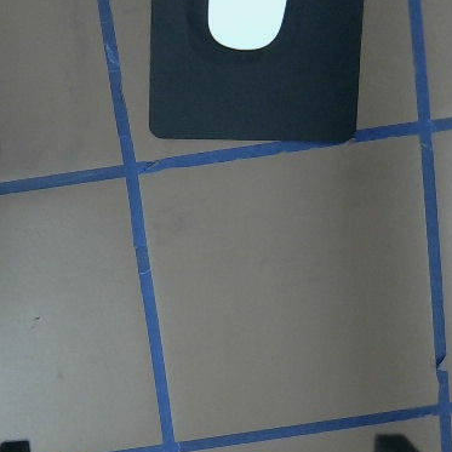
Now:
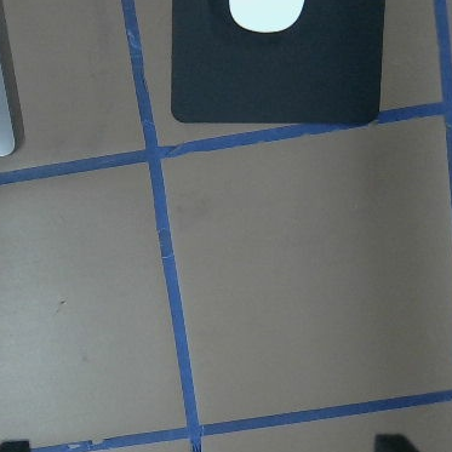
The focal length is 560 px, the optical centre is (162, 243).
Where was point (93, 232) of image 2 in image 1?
[70, 247]
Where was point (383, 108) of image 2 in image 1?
[360, 127]
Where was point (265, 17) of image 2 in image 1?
[245, 35]
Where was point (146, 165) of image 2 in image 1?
[123, 180]
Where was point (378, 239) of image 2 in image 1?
[354, 256]
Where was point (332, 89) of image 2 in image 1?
[310, 107]
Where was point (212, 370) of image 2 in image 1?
[189, 386]
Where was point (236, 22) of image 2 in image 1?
[215, 39]
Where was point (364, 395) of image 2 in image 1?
[339, 411]
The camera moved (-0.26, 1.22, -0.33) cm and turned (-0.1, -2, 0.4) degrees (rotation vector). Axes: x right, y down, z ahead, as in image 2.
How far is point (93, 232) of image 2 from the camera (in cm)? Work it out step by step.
In image 1: (70, 247)
Lens distortion: small
Corrected for the turn = (70, 247) rotated by (0.1, 2, -0.4) degrees = (90, 247)
Parallax in y = 247 − 232 = 15 px
Pixels from centre = 247 − 243 = 4 px
Depth = (focal length × move down − pixels from centre × move ahead) / parallax = (560 × 1.22 − 4 × (-0.33)) / 15 = (683.2 − (-1.32)) / 15 = 684.52 / 15 = 45.6 cm
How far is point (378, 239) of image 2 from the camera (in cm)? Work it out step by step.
In image 1: (354, 256)
Lens distortion: small
Corrected for the turn = (354, 256) rotated by (0.1, 2, -0.4) degrees = (376, 254)
Parallax in y = 254 − 239 = 15 px
Pixels from centre = 254 − 243 = 11 px
Depth = (focal length × move down − pixels from centre × move ahead) / parallax = (560 × 1.22 − 11 × (-0.33)) / 15 = (683.2 − (-3.63)) / 15 = 686.83 / 15 = 45.8 cm
